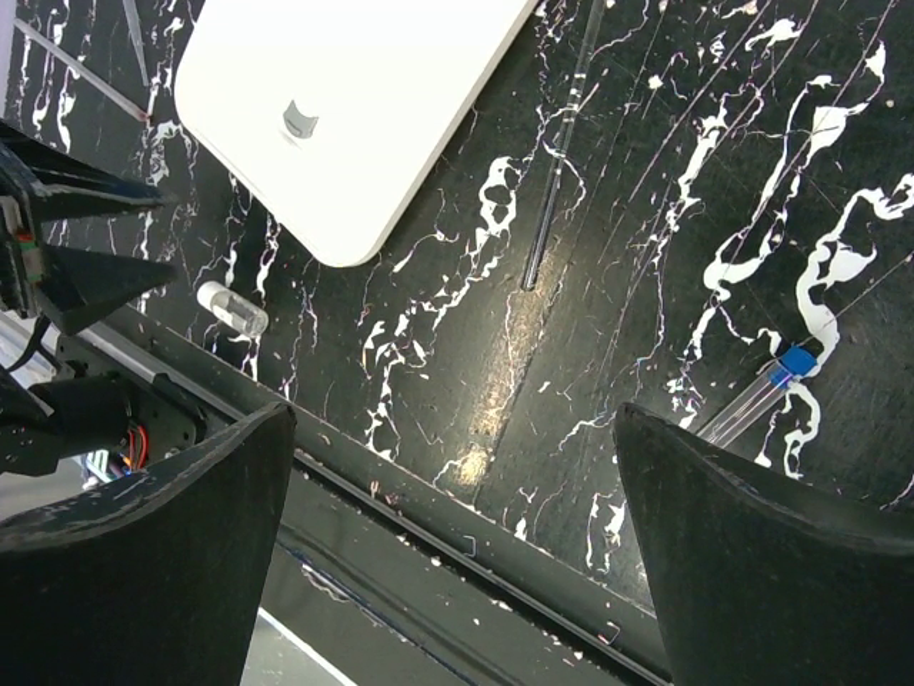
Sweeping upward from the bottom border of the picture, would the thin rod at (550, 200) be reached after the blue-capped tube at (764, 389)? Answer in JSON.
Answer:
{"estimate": "yes"}
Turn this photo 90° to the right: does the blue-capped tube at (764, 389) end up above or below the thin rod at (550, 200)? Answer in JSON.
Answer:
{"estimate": "below"}
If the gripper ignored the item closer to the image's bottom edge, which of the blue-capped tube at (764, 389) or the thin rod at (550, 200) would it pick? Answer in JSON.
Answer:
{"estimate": "the thin rod"}
